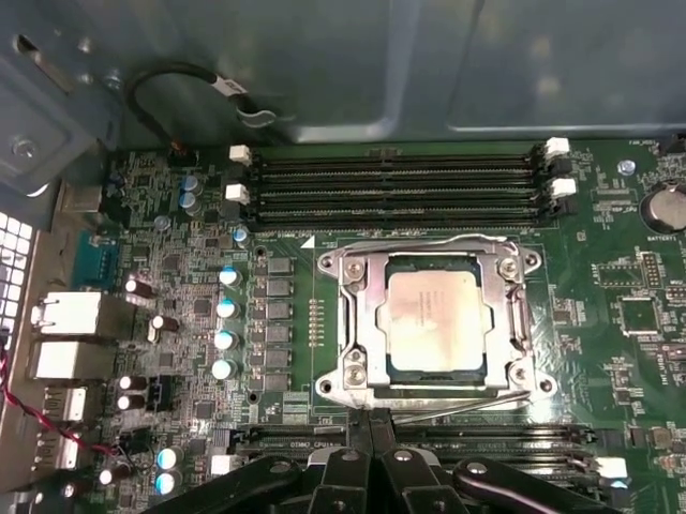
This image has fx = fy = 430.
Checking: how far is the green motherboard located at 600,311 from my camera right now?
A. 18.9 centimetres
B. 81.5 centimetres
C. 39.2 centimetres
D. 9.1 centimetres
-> A. 18.9 centimetres
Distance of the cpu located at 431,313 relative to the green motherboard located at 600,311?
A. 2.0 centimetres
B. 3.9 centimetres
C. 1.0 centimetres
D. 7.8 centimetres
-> D. 7.8 centimetres
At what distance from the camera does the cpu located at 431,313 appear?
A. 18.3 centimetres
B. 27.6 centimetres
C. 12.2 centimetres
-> A. 18.3 centimetres
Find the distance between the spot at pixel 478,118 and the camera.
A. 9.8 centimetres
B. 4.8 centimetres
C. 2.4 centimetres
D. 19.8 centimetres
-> D. 19.8 centimetres
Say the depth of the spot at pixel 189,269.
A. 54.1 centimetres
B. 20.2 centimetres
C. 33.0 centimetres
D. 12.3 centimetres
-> B. 20.2 centimetres
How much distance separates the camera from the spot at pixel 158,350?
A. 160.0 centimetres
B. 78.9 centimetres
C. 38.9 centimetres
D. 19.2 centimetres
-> D. 19.2 centimetres
